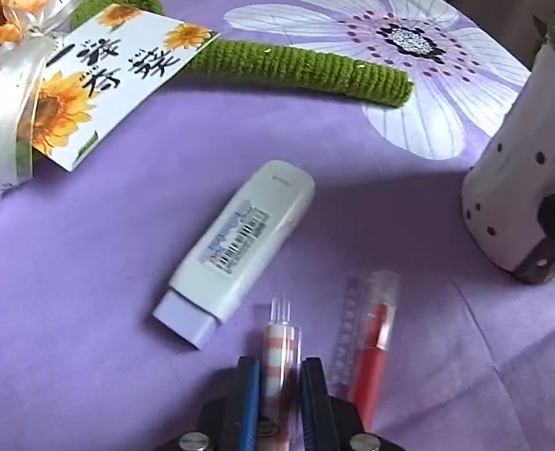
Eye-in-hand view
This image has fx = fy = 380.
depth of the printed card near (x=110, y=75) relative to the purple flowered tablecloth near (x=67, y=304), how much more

0.037 meters.

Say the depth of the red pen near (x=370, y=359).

0.121 meters.

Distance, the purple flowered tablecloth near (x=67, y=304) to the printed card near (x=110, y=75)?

0.114 meters.

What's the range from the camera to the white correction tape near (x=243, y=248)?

0.130 meters.

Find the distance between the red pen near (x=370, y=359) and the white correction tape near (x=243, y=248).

0.058 meters.

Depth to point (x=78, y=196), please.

0.161 meters.

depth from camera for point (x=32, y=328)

0.125 meters.

